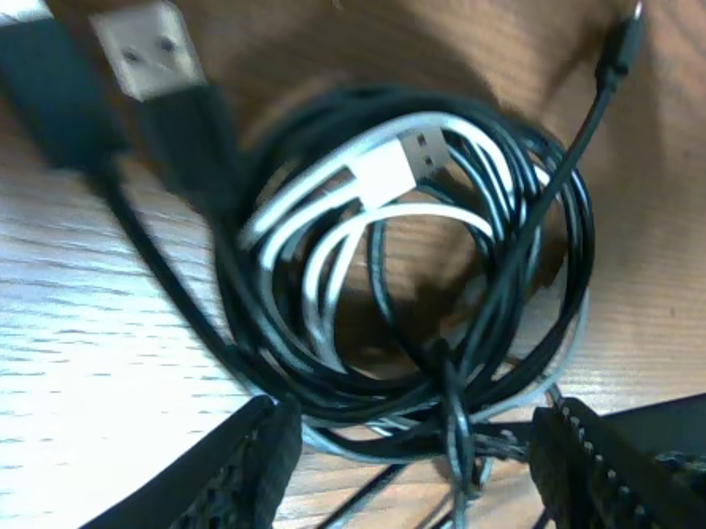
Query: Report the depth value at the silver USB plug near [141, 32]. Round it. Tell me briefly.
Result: Somewhere near 11 cm.
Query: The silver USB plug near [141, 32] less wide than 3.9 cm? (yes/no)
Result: yes
